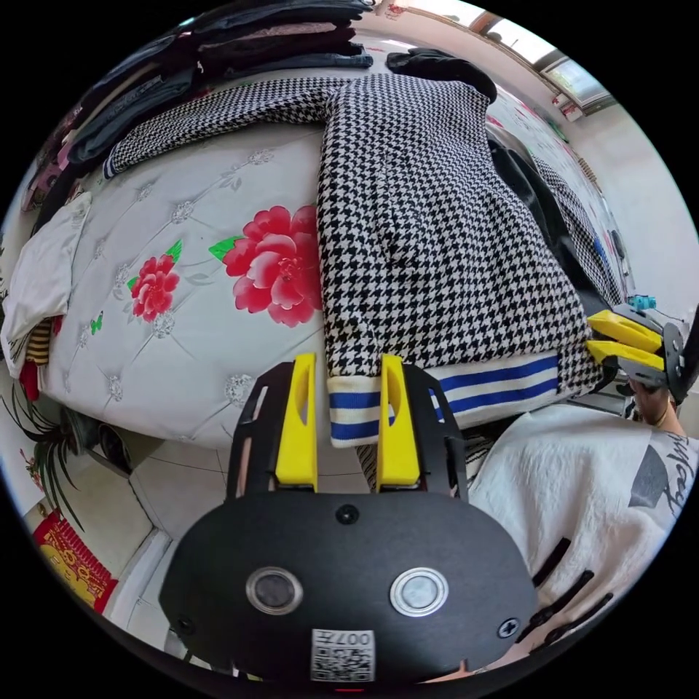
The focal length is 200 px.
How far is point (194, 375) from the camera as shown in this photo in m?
0.189

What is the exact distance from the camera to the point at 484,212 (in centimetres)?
19.9

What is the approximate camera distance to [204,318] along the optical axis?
190 mm

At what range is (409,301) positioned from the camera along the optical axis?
19.4 centimetres

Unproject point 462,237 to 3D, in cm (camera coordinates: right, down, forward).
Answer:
(12.9, -13.8, 19.3)

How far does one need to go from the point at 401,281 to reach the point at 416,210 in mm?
94

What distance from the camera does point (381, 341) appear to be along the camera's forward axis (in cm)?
19.0

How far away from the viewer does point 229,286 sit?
0.636ft

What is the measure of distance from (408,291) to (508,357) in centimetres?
14.6

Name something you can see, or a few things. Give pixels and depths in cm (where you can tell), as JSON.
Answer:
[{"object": "plant", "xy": [44, 437]}, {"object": "white garment", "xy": [39, 277]}, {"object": "flowered sheet", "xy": [182, 290], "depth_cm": 18.4}]

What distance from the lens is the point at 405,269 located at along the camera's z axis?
18.7 cm

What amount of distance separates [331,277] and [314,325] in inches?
2.13

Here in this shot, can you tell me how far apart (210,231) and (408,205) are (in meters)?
0.235

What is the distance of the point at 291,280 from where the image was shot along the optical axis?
205 mm

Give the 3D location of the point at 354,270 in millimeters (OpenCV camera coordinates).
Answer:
(2, -78, 177)
